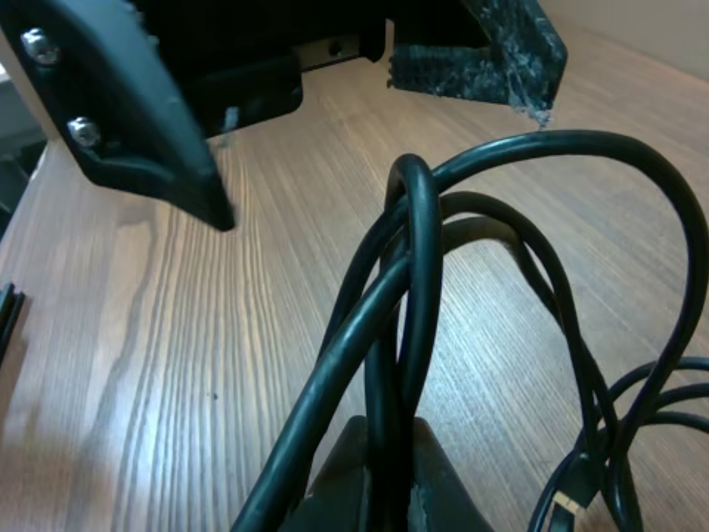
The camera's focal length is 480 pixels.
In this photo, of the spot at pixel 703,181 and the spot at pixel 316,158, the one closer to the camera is the spot at pixel 703,181.
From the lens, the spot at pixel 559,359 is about 29.6 cm away.
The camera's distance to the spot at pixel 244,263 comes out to 44.1 cm.
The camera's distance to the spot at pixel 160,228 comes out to 51.9 cm.
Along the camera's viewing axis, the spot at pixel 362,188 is 48.6 cm out.
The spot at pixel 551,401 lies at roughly 27.8 cm from the camera.
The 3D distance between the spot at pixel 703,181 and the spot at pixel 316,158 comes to 38.0 cm.
